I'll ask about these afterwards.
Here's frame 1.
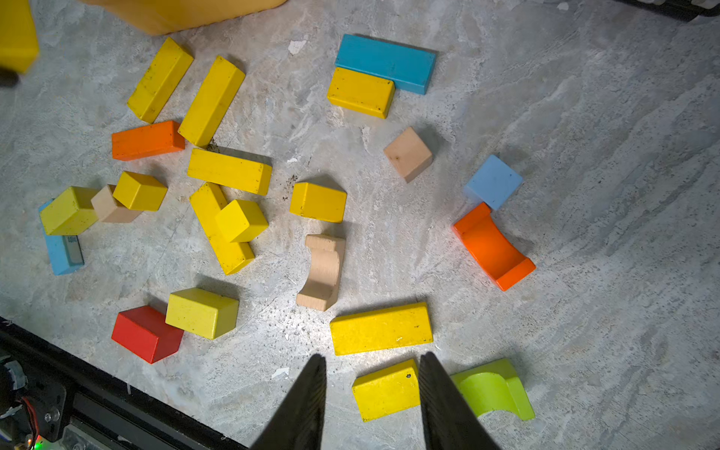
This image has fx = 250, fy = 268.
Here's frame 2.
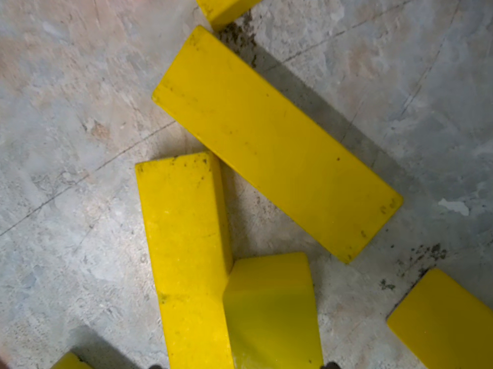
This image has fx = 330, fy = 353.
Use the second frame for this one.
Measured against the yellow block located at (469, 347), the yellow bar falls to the left in the image.
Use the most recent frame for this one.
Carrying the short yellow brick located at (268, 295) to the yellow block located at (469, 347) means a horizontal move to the right in the frame.
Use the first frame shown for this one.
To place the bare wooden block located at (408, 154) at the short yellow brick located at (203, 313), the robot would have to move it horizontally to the left in the image.
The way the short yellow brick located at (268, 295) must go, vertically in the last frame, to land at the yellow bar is up.
